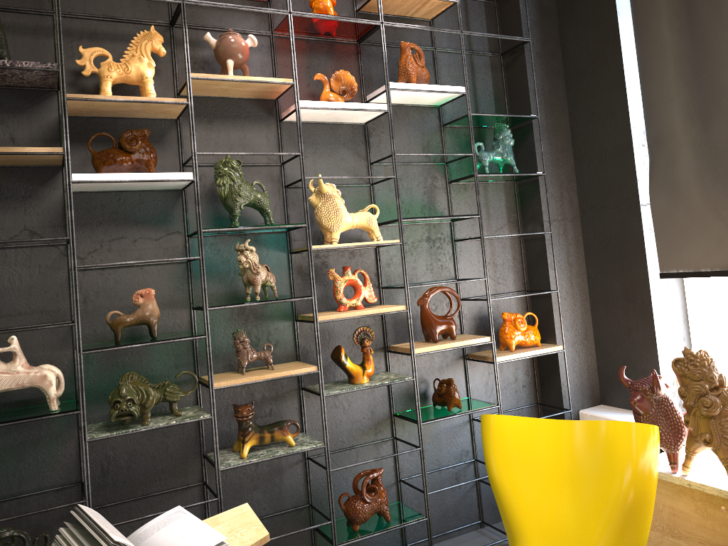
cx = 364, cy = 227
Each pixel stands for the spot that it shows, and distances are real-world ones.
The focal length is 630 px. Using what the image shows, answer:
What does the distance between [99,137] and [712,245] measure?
2939 millimetres

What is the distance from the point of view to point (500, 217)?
12.4ft

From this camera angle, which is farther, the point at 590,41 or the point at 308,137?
the point at 590,41

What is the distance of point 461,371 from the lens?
3.55 meters

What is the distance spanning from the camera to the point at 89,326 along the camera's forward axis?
271 centimetres

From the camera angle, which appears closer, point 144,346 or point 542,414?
point 144,346

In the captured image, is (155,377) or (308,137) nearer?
(155,377)

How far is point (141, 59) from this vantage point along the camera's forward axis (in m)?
2.73

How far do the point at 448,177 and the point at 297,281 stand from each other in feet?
3.60

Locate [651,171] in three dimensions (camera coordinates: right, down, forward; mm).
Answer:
(1542, -299, 3371)

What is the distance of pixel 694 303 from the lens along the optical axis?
349 centimetres

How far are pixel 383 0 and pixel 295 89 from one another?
2.67ft

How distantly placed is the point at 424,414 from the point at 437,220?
1040mm

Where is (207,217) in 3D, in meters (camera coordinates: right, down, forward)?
(-0.74, -0.05, 2.98)

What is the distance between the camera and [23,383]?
7.86 feet

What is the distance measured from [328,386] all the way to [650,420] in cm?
144

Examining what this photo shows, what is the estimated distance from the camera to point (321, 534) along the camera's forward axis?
9.76ft

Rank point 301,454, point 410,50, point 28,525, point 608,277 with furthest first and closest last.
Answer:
1. point 608,277
2. point 410,50
3. point 301,454
4. point 28,525

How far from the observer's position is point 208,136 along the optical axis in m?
3.03

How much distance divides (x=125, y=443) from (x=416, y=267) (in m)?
1.68

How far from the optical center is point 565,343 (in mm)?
3675

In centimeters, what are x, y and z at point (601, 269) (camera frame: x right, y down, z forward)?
(140, 25, 370)

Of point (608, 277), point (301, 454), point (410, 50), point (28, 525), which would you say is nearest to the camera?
point (28, 525)
